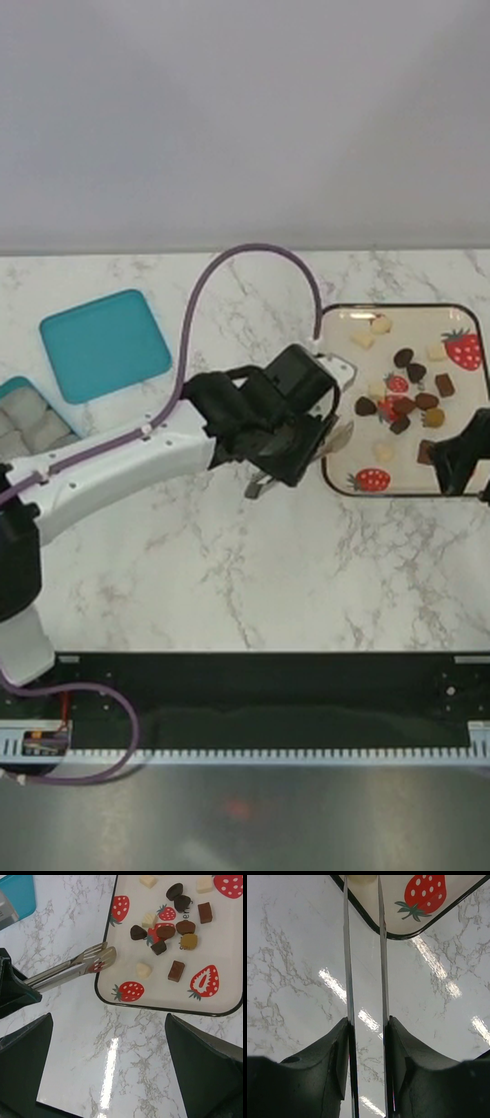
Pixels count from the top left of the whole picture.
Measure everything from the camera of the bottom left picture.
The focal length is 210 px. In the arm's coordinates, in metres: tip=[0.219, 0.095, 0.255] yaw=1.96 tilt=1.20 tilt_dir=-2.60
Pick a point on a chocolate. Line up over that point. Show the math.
Chocolate: at (165, 932)
Spot straight below the gripper: (159, 1040)
Error right in the image ≈ 0.031 m
Error up in the image ≈ 0.199 m
Image right, in the arm's axes = (cos(yaw), sin(yaw)) = (cos(1.96), sin(1.96)) = (-0.379, 0.925)
Image up, in the arm's axes = (-sin(yaw), cos(yaw)) = (-0.925, -0.379)
Move = error right × image right + error up × image up = 0.031 × (-0.379, 0.925) + 0.199 × (-0.925, -0.379) = (-0.196, -0.047) m
New position = tip + move = (0.219, 0.095) + (-0.196, -0.047) = (0.023, 0.048) m
Length of the move = √((-0.196)² + (-0.047)²) = 0.202 m
Lined up before the move (within 0.02 m)? 0.202 ≥ 0.02, so no
